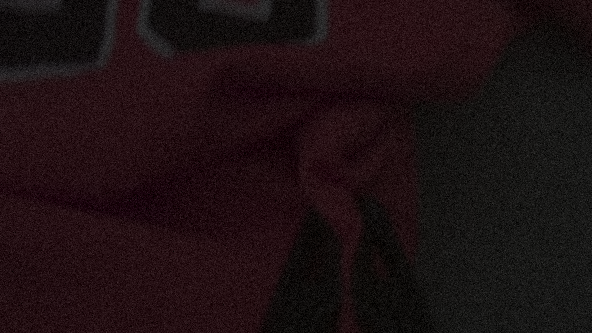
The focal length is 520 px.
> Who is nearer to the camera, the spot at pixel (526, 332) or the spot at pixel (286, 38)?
The spot at pixel (286, 38).
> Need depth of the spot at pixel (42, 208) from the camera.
0.11 m.
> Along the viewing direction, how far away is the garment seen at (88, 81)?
0.12 m.
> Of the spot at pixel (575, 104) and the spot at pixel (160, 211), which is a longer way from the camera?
The spot at pixel (575, 104).
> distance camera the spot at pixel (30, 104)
0.12 m.
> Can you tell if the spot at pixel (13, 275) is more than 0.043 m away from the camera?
Yes.
